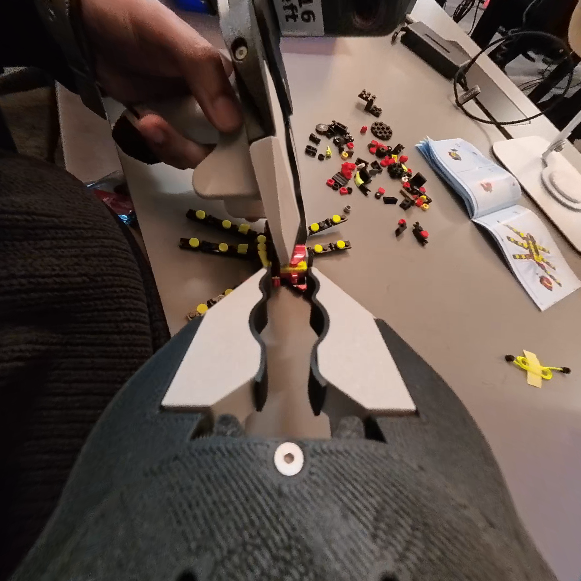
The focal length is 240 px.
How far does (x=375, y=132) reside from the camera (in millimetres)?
334

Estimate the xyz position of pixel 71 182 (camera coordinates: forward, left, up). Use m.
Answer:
(0.162, 0.145, 0.071)

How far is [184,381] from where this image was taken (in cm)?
6.9

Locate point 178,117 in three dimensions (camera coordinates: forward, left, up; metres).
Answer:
(0.153, 0.070, 0.108)

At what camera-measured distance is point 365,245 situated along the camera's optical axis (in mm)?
259

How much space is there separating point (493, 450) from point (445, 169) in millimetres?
320

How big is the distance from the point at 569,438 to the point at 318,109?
453mm

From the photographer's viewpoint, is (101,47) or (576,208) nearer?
(101,47)

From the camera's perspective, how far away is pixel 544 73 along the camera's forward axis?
1381mm

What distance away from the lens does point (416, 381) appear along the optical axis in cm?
7.0

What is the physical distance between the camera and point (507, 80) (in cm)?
51.3

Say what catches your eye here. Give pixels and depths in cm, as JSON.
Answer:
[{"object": "spider model", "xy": [260, 242], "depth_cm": 20.8}]

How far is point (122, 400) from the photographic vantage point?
65 mm

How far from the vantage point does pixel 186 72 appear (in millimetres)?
127

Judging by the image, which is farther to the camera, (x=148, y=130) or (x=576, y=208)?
(x=576, y=208)

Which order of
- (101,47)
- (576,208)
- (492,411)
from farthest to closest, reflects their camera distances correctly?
1. (576,208)
2. (492,411)
3. (101,47)

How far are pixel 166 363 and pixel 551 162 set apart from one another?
0.62 meters

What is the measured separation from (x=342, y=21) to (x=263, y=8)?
57 mm
